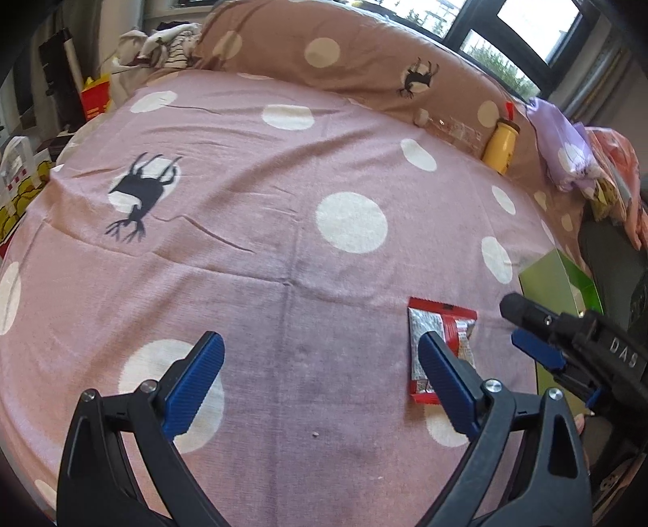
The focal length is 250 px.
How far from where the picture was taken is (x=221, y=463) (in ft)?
0.308

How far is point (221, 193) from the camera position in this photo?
7.17 inches

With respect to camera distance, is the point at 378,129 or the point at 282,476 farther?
the point at 378,129

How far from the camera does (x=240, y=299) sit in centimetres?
15.0

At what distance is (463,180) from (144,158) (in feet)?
1.392

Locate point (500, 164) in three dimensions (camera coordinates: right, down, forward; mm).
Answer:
(399, -228, 426)

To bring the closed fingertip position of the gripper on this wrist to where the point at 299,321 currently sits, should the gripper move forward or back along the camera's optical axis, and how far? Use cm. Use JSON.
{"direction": "forward", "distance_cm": 2.5}

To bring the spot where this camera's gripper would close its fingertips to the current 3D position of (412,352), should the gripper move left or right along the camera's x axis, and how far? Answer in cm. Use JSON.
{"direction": "right", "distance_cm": 6.4}

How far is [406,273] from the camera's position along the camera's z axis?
20.2cm

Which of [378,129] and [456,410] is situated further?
[378,129]

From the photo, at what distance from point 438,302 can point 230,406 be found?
6.76 inches

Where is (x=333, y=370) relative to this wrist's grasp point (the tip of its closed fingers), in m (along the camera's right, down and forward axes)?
(0.006, 0.031, 0.014)

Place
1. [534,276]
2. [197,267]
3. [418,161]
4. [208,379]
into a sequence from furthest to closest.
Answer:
[418,161] > [534,276] > [197,267] > [208,379]

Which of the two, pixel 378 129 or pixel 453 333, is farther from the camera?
pixel 378 129

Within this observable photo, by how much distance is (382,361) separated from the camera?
156 mm

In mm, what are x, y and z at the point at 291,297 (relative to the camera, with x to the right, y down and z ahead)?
(-22, 22, 162)

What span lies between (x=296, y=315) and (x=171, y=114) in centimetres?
27.7

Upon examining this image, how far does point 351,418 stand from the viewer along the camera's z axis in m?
0.130

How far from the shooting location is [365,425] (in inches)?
5.09

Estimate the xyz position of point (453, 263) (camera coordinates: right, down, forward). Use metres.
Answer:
(0.130, -0.001, 0.226)

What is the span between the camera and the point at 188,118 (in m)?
0.221

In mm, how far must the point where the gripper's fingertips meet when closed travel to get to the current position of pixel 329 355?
29

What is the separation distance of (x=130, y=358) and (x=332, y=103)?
1.325 feet

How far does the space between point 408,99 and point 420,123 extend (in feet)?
0.189

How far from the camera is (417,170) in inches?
11.61

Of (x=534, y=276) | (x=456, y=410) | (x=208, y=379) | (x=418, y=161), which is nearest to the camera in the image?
(x=456, y=410)

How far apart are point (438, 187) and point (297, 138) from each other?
188mm
